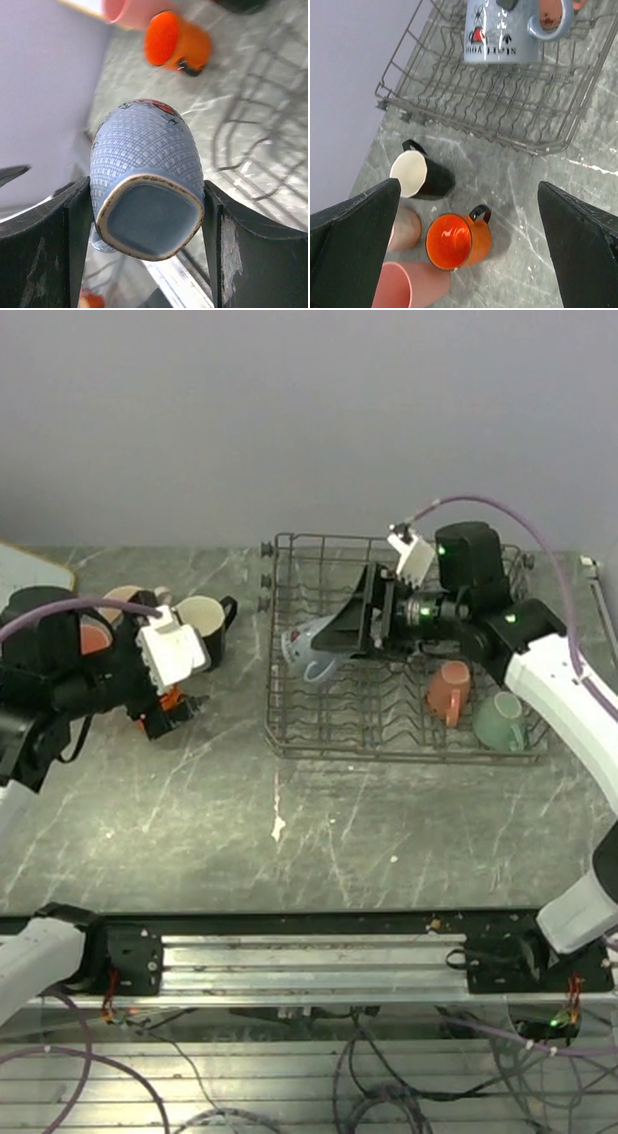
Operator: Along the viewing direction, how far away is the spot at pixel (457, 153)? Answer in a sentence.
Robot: The z-distance from the camera to the spot at pixel (457, 153) is 53.6 centimetres.
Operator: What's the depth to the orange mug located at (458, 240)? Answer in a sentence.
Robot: The orange mug located at (458, 240) sits 47.2 centimetres from the camera.
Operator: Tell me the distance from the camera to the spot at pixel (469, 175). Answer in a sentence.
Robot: The spot at pixel (469, 175) lies at roughly 50.7 centimetres from the camera.
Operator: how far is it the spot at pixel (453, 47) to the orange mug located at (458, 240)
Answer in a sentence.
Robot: Measured in 3D, the distance from the spot at pixel (453, 47) to the orange mug located at (458, 240) is 45.4 centimetres.
